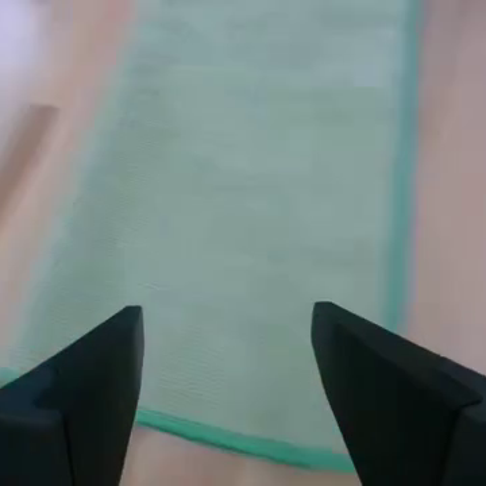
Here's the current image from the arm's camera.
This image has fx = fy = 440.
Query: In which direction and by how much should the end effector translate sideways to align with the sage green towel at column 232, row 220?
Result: 14 mm right, roughly.
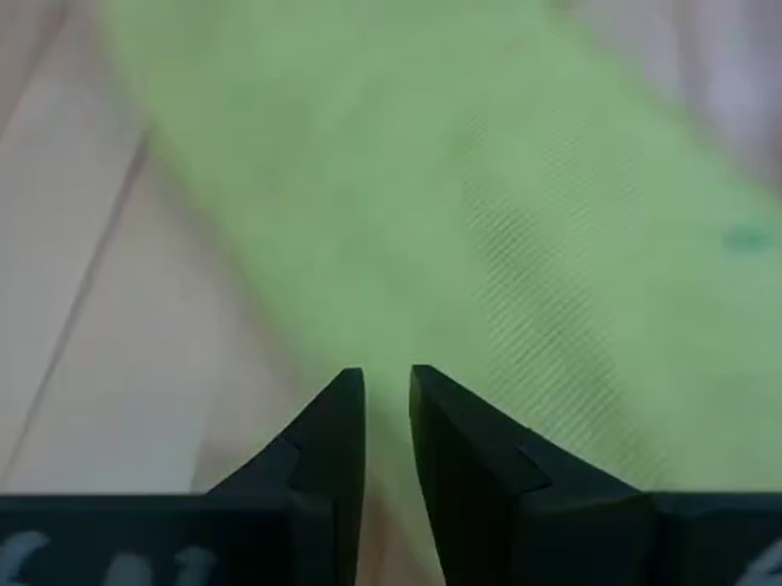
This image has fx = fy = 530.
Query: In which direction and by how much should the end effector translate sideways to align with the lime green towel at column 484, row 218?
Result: 31 mm right, roughly.
